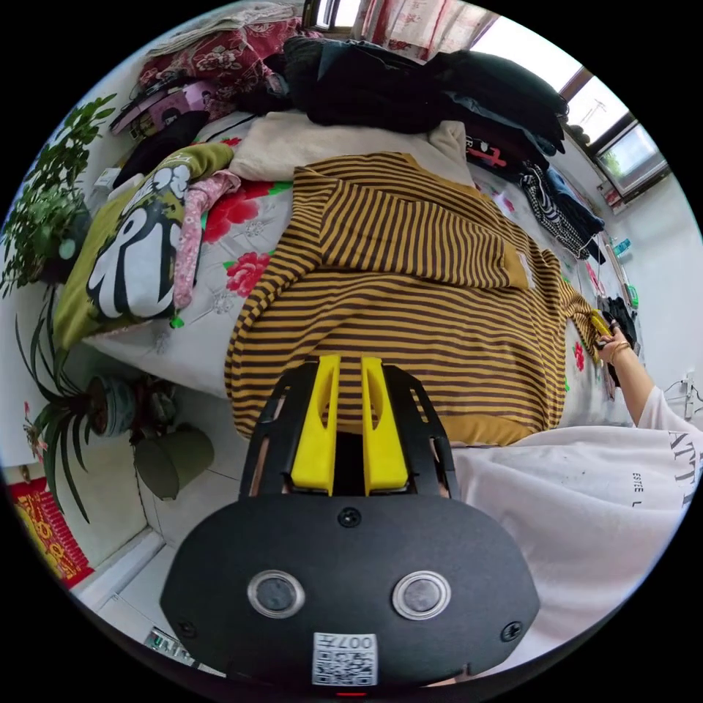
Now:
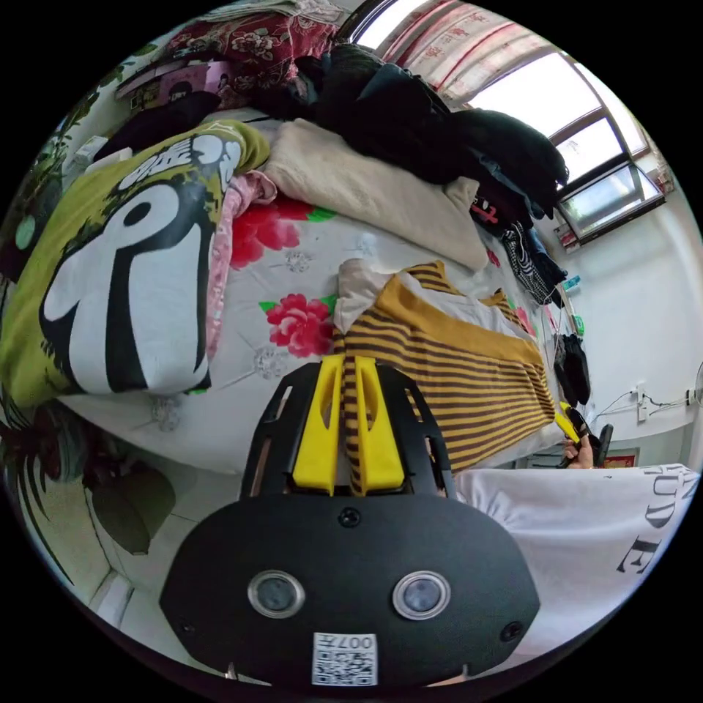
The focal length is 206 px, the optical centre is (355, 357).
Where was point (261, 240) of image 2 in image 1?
[229, 219]
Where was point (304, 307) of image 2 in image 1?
[254, 261]
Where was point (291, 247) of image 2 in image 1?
[251, 219]
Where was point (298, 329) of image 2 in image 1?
[247, 278]
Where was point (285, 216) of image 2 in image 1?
[250, 196]
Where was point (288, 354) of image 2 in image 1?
[237, 295]
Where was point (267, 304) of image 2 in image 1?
[228, 263]
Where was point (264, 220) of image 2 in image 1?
[234, 203]
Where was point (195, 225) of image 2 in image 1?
[157, 224]
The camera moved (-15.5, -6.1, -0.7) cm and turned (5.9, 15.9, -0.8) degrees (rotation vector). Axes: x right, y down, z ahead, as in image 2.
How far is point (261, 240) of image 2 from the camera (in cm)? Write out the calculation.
Match in image 1: (229, 219)
Lens distortion: too large to triangulate
Estimated depth ≈ 22.6 cm
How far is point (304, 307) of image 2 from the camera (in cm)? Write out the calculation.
Match in image 1: (254, 261)
Lens distortion: too large to triangulate
Estimated depth ≈ 23.2 cm
